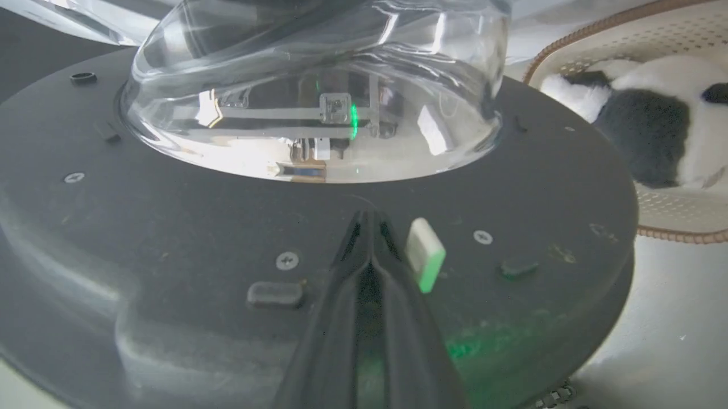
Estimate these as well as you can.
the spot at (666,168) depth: 306mm
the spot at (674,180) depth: 308mm
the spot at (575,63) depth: 388mm
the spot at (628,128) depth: 323mm
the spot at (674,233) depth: 275mm
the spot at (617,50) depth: 352mm
